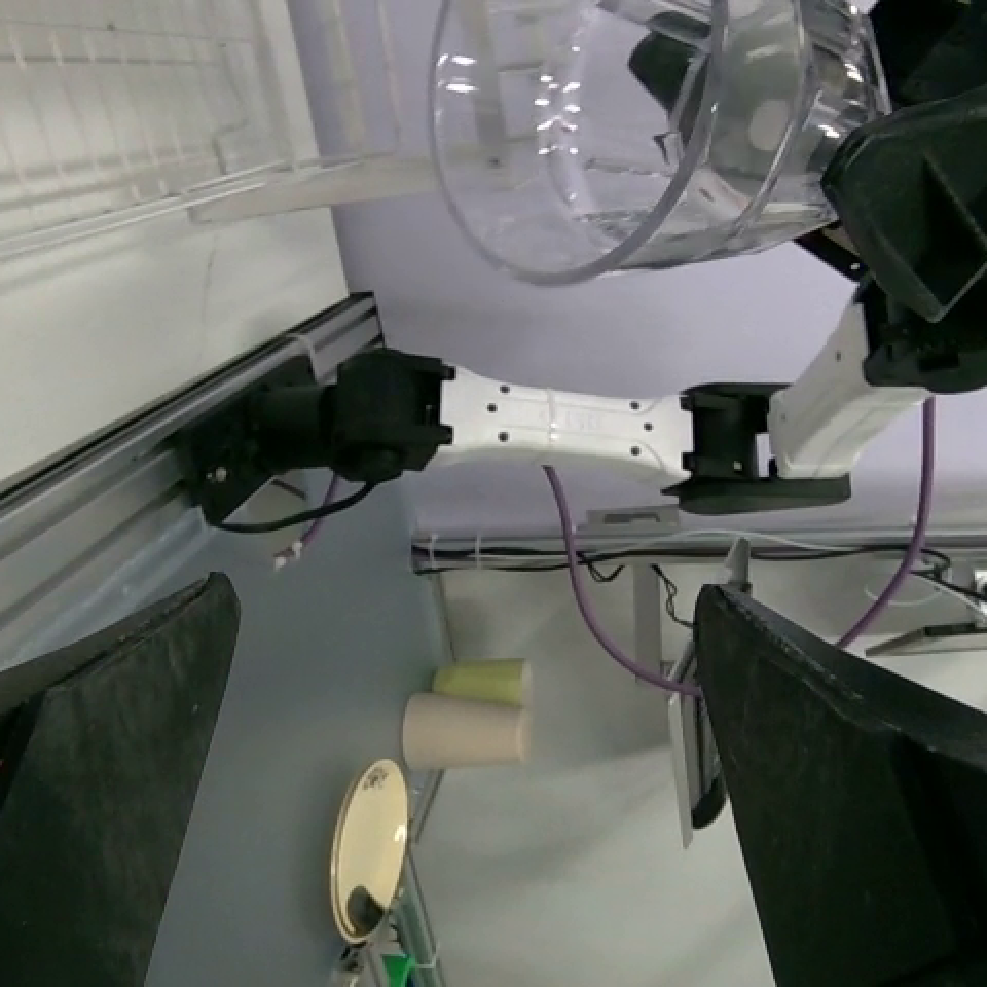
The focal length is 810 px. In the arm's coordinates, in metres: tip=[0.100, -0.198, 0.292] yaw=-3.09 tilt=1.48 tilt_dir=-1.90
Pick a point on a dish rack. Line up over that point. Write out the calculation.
Dish rack: pixel (11, 128)
Going straight down, the gripper lands: left of the picture
Error right in the picture ≈ 0.119 m
Error up in the picture ≈ 0.270 m
Picture right, in the arm's axes = (cos(yaw), sin(yaw)) = (cos(-3.09), sin(-3.09)) = (-0.999, -0.052)
Picture up, in the arm's axes = (-sin(yaw), cos(yaw)) = (0.052, -0.999)
Move = error right * picture right + error up * picture up = 0.119 * (-0.999, -0.052) + 0.270 * (0.052, -0.999) = (-0.105, -0.276) m
New position = tip + move = (0.100, -0.198) + (-0.105, -0.276) = (-0.005, -0.474) m
Distance to move = sqrt((-0.105)^2 + (-0.276)^2) = 0.295 m
Lined up before the move (within 0.02 m)? 0.295 >= 0.02, so no
